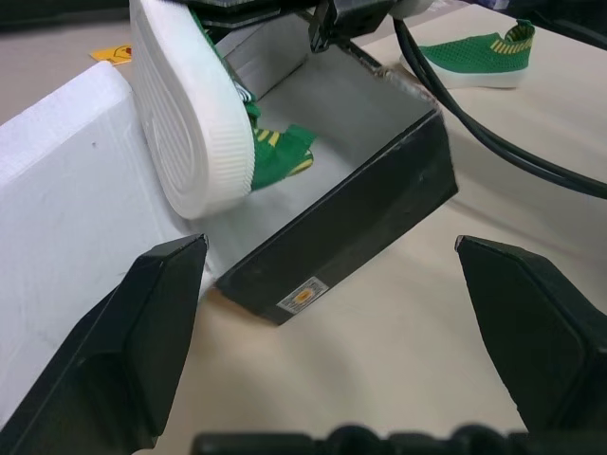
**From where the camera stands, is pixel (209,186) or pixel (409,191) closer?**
pixel (209,186)

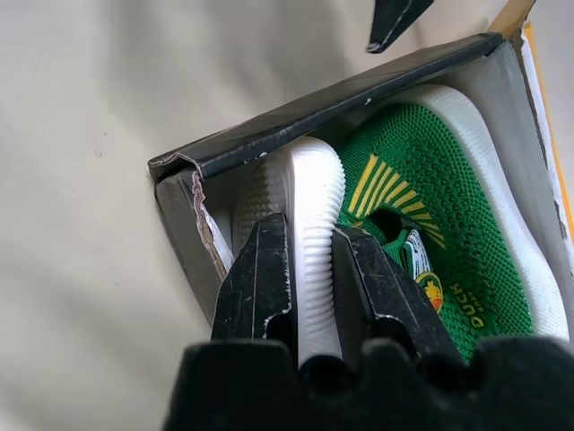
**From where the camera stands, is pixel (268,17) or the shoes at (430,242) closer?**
the shoes at (430,242)

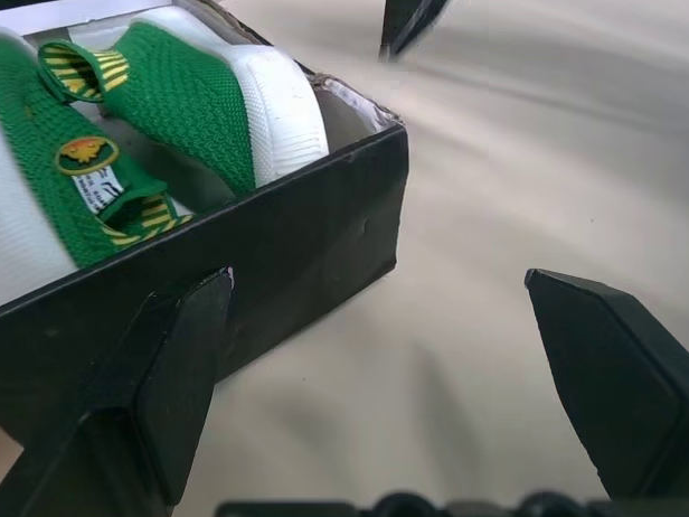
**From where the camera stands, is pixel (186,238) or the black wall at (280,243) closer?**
pixel (186,238)

